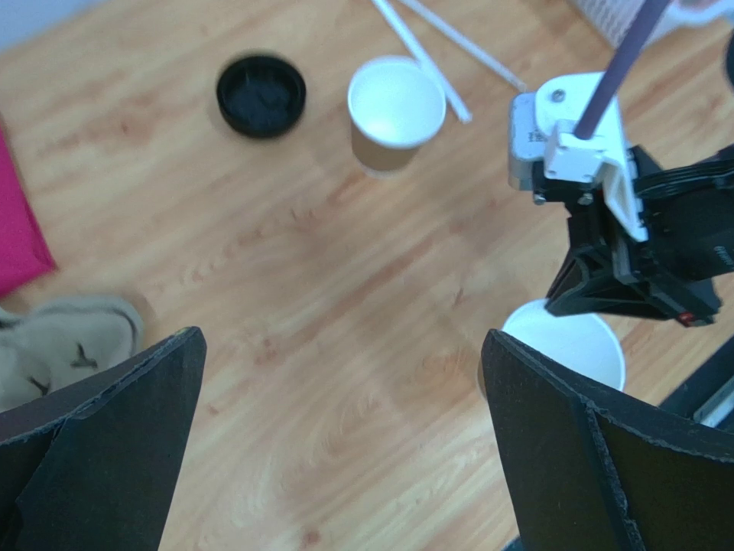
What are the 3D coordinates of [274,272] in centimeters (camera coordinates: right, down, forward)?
(-9.2, -0.3, 48.8)

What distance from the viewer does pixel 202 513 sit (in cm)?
42.7

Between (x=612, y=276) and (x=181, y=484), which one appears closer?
(x=612, y=276)

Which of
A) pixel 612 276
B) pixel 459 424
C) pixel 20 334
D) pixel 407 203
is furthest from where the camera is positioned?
pixel 407 203

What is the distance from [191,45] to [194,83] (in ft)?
0.159

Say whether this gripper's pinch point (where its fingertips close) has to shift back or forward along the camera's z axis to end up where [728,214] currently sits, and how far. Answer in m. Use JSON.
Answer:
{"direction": "forward", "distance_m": 0.082}

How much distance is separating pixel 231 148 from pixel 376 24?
22.7cm

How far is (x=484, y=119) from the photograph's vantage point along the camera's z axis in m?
0.560

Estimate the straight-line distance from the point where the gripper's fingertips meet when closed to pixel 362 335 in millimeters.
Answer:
337

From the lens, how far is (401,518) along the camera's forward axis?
0.447 metres

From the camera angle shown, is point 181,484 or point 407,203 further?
point 407,203

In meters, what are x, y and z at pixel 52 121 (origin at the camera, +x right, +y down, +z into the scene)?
(-0.326, -0.159, 0.497)

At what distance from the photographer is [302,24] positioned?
0.561m

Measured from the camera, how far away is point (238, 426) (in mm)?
449

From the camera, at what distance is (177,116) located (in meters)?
0.515

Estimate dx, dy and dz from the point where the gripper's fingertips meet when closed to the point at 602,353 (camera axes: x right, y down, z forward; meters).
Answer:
(0.167, 0.033, 0.195)

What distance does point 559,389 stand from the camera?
0.098 metres

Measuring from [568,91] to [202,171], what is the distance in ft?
1.246

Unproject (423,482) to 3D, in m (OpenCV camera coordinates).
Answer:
(0.052, 0.191, 0.457)

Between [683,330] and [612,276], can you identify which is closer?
[612,276]

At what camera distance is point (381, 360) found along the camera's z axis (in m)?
0.480

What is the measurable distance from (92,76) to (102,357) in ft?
1.001

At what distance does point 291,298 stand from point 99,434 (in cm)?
40.0

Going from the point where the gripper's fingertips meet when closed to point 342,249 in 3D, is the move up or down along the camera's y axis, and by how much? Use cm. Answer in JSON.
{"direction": "up", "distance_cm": 4.6}

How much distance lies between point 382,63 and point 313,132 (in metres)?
0.111

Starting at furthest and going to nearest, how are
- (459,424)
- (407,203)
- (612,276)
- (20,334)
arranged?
(407,203) → (459,424) → (20,334) → (612,276)

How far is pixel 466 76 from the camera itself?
0.570 m
